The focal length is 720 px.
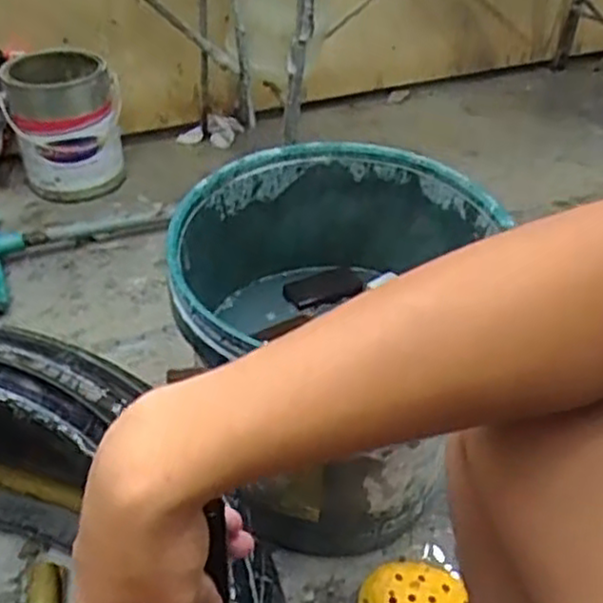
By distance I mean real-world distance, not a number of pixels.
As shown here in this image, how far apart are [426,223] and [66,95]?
672mm

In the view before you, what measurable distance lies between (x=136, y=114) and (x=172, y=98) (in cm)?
7.7

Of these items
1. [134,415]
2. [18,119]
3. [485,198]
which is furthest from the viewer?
[18,119]

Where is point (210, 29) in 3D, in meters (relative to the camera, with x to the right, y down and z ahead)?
(-0.163, -0.489, 1.290)

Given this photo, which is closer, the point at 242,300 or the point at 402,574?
the point at 402,574

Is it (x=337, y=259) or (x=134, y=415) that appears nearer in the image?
(x=134, y=415)

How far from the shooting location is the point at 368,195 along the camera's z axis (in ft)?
2.53

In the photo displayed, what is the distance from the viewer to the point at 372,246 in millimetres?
799

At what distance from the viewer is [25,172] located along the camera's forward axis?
1.26 metres

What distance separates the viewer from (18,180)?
1267 mm

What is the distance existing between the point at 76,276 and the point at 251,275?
0.42m

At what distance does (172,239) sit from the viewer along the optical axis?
639 mm

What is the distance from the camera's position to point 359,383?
277mm

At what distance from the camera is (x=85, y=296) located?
1.05 m

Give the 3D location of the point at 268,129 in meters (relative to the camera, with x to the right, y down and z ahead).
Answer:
(-0.061, -0.321, 1.345)

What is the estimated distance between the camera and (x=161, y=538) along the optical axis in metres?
0.29

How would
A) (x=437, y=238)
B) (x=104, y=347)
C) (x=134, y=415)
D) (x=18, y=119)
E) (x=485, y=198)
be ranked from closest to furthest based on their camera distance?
(x=134, y=415), (x=485, y=198), (x=437, y=238), (x=104, y=347), (x=18, y=119)

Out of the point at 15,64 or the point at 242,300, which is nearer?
the point at 242,300

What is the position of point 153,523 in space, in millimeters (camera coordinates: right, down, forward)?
(-58, 87, 284)

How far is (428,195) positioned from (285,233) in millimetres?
159

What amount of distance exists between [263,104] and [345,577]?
87.9 cm

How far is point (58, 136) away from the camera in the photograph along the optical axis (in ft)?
3.83

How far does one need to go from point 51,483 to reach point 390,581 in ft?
1.19
